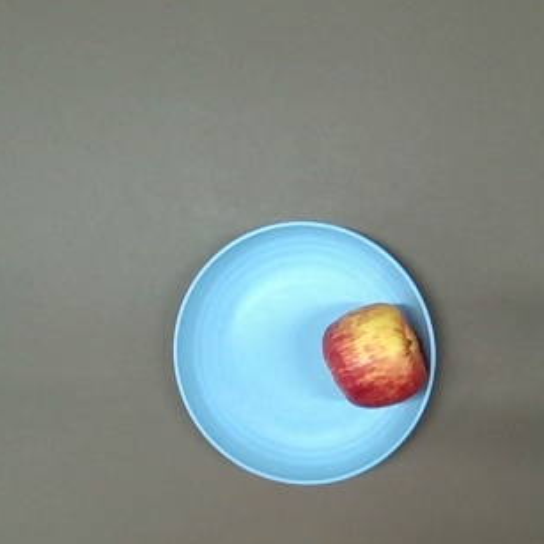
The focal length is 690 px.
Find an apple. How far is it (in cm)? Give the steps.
Pixel: (373, 349)
Opposite edges: (353, 310), (396, 403)
Apparent span = √((396 - 353)² + (403 - 310)²) = 102 px
Real span ≈ 7.1 cm
Distance from the camera = focal length · real span / apparent span = 690 · 7.1 / 102 = 48.0 cm
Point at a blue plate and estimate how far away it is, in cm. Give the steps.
Pixel: (257, 388)
Opposite edges: (211, 259), (398, 446)
Apparent span = √((398 - 211)² + (446 - 259)²) = 264 px
Real span ≈ 20.1 cm
Distance from the camera = focal length · real span / apparent span = 690 · 20.1 / 264 = 52.5 cm
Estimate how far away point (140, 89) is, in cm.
52.8
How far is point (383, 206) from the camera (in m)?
0.52
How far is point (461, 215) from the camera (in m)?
0.52
